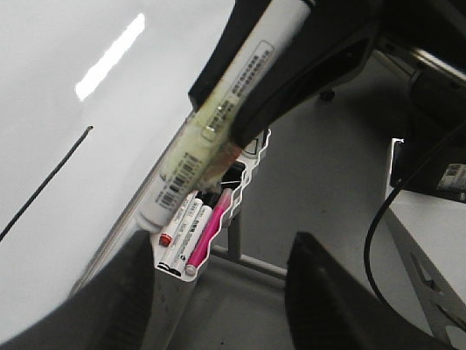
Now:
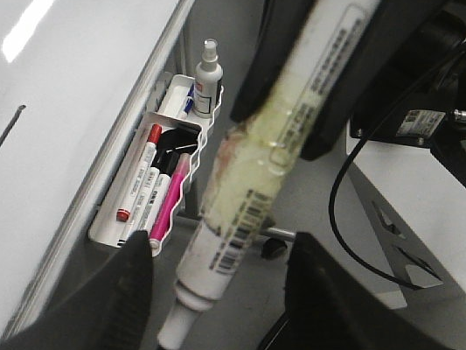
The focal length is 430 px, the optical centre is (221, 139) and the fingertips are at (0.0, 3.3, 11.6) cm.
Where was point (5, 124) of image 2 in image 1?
[75, 140]
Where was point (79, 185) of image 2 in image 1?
[129, 200]
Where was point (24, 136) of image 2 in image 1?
[90, 150]
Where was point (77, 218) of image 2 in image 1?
[122, 231]
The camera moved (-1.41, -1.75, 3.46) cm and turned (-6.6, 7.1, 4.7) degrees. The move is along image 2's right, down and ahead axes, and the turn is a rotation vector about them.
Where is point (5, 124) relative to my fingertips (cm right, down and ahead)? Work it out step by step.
In image 1: (75, 140)
Lens distortion: small
Corrected for the turn = (75, 140) rotated by (6.6, -7.1, -4.7) degrees = (10, 104)
Disparity in y = 104 − 124 = -20 px
Pixels from centre = 104 − 139 = -35 px
Depth = (focal length × move down − pixels from centre × move ahead) ÷ disparity = (430 × (-1.75) − (-35) × 3.46) ÷ (-20) = (-752.5 − (-121.1)) ÷ (-20) = -631.4 ÷ (-20) = 31.6 cm
Right of the camera ≈ -15.7 cm
Down from the camera ≈ -1.1 cm
From the fingertips = (right, down, depth) − fingertips = (-15.7, -1.1, 31.6) − (0.0, 3.3, 11.6) = (-15.7, -4.4, 20.0) cm
If I closed now, would that point be between the fingertips? no
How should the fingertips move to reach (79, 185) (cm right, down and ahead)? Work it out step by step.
In image 1: (129, 200)
Lens distortion: small
Corrected for the turn = (129, 200) rotated by (6.6, -7.1, -4.7) degrees = (76, 161)
Disparity in y = 161 − 185 = -24 px
Pixels from centre = 161 − 139 = 22 px
Depth = (focal length × move down − pixels from centre × move ahead) ÷ disparity = (430 × (-1.75) − 22 × 3.46) ÷ (-24) = (-752.5 − 76.12) ÷ (-24) = -828.62 ÷ (-24) = 34.5 cm
Right of the camera = (x − centre x) × depth ÷ focal length = (79 − 221) × 34.5 ÷ 430 = -11.4 cm
Down from the camera = (y − centre y) × depth ÷ focal length = (185 − 139) × 34.5 ÷ 430 = 3.7 cm
From the fingertips = (right, down, depth) − fingertips = (-11.4, 3.7, 34.5) − (0.0, 3.3, 11.6) = (-11.4, 0.4, 22.9) cm
If I closed now, would that point be between the fingertips? no
